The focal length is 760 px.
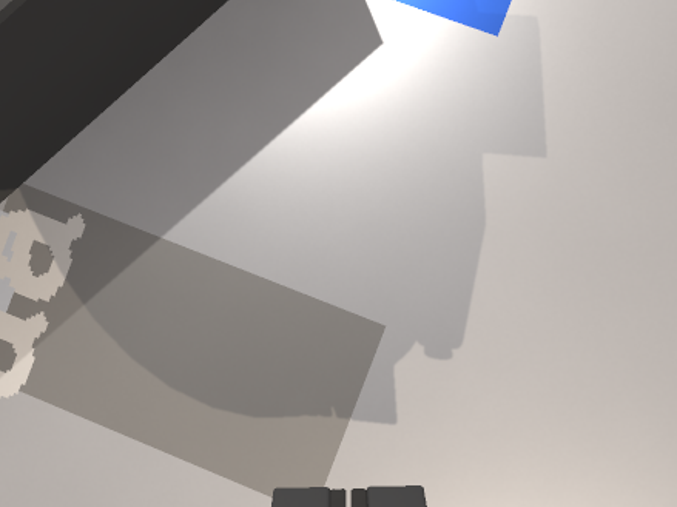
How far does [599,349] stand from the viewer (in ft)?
0.426

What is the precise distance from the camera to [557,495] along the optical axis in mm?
130

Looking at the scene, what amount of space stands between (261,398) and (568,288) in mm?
57

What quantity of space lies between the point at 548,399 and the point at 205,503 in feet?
0.208

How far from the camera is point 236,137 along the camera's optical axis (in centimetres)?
13.8

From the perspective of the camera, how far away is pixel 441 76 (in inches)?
5.28

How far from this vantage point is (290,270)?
0.446 ft

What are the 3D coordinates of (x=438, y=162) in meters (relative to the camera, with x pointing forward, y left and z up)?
(0.134, -0.018, 0.016)

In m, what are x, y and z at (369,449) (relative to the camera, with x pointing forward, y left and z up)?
(0.134, -0.005, -0.035)

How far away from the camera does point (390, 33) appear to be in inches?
5.32

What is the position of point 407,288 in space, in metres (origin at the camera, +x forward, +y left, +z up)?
(0.134, -0.012, -0.006)

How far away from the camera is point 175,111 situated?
0.139 meters

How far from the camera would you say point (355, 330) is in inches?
5.29

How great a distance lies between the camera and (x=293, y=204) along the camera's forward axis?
13.6 cm
